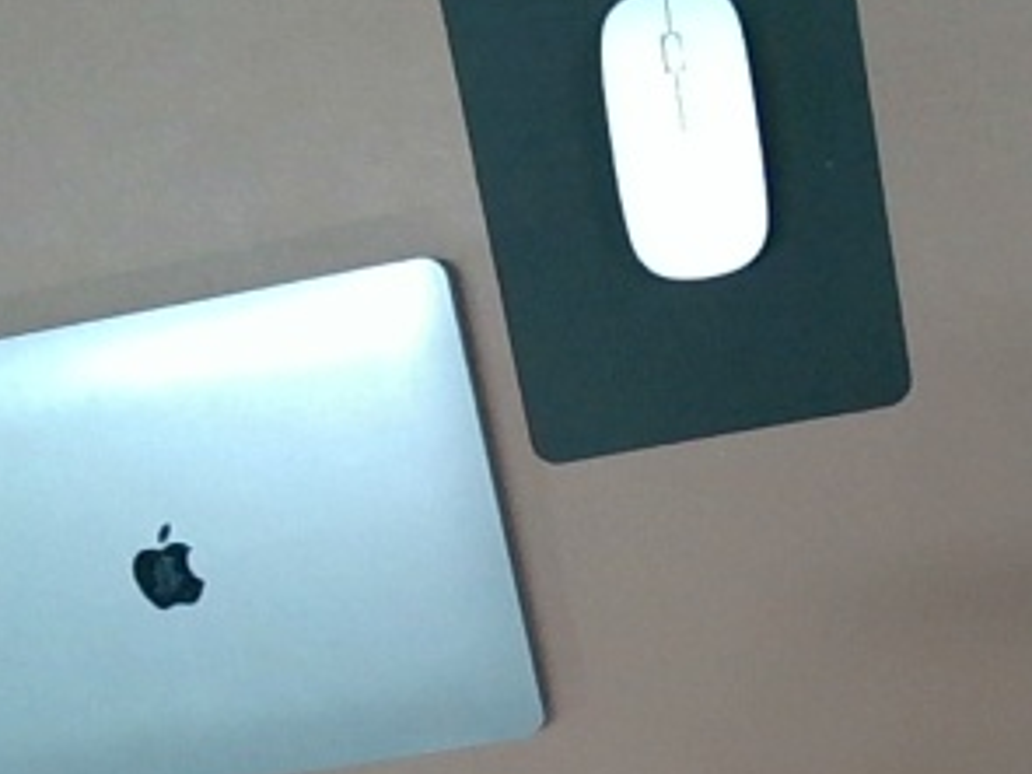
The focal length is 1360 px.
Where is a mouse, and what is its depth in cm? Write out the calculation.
Pixel: (673, 43)
Edge pixels: (610, 142), (759, 122)
Size in the image = √((759 − 610)² + (142 − 122)²) = 150 px
Physical size ≈ 6.0 cm
Distance from the camera = focal length × physical size ÷ size in the image = 1360 × 6.0 ÷ 150 = 54.4 cm
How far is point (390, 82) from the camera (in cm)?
55.2
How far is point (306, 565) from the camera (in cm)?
59.4
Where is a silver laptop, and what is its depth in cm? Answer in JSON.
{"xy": [166, 551], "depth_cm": 59.5}
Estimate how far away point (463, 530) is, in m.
0.588
